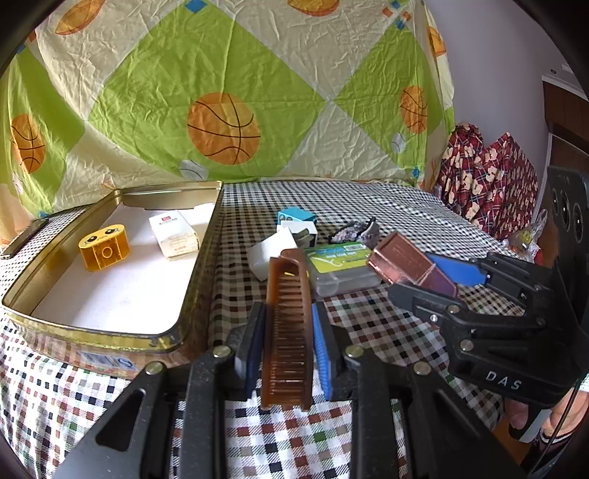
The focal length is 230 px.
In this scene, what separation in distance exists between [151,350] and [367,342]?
146mm

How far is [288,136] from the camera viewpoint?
452mm

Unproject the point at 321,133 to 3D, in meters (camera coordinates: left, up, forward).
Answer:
(-0.078, 0.277, 0.470)

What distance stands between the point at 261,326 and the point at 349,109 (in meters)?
0.546

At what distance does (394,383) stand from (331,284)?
0.126 m

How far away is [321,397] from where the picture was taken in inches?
4.57

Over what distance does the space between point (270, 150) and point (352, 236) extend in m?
0.313

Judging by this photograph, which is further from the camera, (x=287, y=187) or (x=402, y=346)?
(x=287, y=187)

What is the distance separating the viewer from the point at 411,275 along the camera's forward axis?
0.134m

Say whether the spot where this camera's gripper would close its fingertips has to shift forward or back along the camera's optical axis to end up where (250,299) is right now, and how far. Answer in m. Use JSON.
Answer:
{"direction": "forward", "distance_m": 0.057}

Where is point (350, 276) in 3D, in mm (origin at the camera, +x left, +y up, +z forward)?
(-55, -21, 193)

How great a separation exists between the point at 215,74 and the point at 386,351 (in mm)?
508

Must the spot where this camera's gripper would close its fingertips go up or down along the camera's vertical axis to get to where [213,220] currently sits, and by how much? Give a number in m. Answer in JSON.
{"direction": "up", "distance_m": 0.065}

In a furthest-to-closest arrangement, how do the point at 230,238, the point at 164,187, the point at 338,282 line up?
the point at 164,187, the point at 230,238, the point at 338,282

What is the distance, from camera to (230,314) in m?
0.169

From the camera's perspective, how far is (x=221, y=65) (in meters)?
0.317

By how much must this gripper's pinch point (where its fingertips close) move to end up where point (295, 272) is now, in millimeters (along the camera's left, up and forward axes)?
(-5, 22, 9)

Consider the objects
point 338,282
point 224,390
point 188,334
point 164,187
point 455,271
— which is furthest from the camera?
point 164,187

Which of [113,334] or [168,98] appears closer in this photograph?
[113,334]

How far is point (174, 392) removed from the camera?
6.3 cm

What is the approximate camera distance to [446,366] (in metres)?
0.128

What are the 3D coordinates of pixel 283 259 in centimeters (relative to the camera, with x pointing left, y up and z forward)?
(0.3, -0.5, 14.1)

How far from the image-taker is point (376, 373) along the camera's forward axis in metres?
0.064

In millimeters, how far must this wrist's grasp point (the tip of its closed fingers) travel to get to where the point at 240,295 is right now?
73

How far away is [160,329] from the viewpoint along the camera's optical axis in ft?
0.459

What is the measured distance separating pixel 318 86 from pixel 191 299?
20.00 inches

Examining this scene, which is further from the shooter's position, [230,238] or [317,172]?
[317,172]
